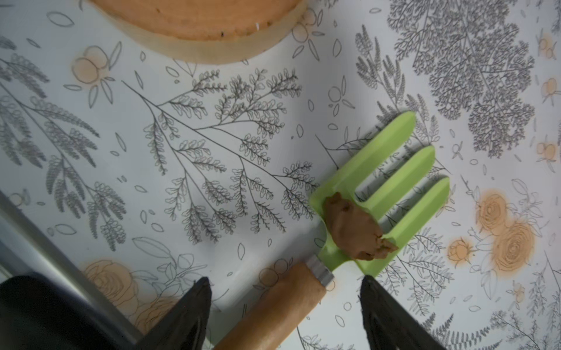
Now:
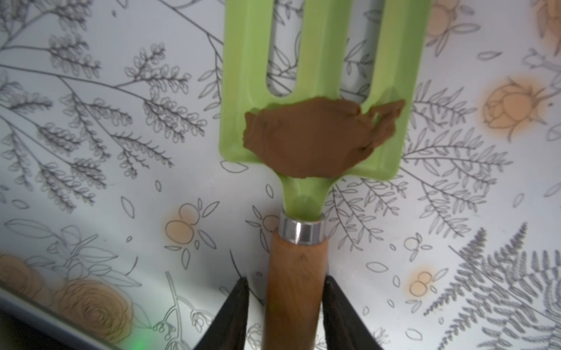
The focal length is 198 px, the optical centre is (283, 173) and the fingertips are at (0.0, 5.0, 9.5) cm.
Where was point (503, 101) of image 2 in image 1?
[456, 247]
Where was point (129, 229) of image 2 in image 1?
[233, 267]
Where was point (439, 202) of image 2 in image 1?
[418, 293]
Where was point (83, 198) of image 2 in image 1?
[211, 236]
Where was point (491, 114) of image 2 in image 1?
[451, 252]
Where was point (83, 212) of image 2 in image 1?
[205, 246]
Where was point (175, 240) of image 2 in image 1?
[262, 282]
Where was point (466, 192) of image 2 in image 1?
[431, 290]
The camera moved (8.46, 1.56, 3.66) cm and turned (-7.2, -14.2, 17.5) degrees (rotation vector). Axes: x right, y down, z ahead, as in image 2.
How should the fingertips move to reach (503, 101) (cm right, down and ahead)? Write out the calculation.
Match in image 1: (456, 247)
Lens distortion: small
Corrected for the turn = (456, 247) rotated by (7.2, 14.2, -17.5) degrees = (579, 160)
Disparity in x = 579 - 503 = 76 px
Pixels from centre = 579 - 283 = 296 px
Depth = (focal length * move right - pixels from centre * move ahead) / disparity = (198 * 8.46 - 296 * 3.66) / 76 = (1675.08 - 1083.36) / 76 = 591.72 / 76 = 7.8 cm
Right of the camera = (x - centre x) * depth / focal length = (503 - 283) * 7.8 / 198 = 8.7 cm
Down from the camera = (y - centre y) * depth / focal length = (101 - 173) * 7.8 / 198 = -2.8 cm
Offset = (right, down, depth) - fingertips = (8.7, -2.8, 7.8) - (0.0, 5.0, 9.5) = (8.7, -7.8, -1.7) cm
Between the fingers? no
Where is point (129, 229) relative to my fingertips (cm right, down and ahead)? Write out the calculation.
Match in image 1: (233, 267)
Lens distortion: small
Corrected for the turn = (233, 267) rotated by (7.2, 14.2, -17.5) degrees = (308, 240)
Disparity in x = 308 - 129 = 179 px
Pixels from centre = 308 - 283 = 25 px
Depth = (focal length * move right - pixels from centre * move ahead) / disparity = (198 * 8.46 - 25 * 3.66) / 179 = (1675.08 - 91.5) / 179 = 1583.58 / 179 = 8.8 cm
Right of the camera = (x - centre x) * depth / focal length = (129 - 283) * 8.8 / 198 = -6.8 cm
Down from the camera = (y - centre y) * depth / focal length = (229 - 173) * 8.8 / 198 = 2.5 cm
Offset = (right, down, depth) - fingertips = (-6.8, 2.5, 8.8) - (0.0, 5.0, 9.5) = (-6.8, -2.5, -0.7) cm
Between the fingers? no
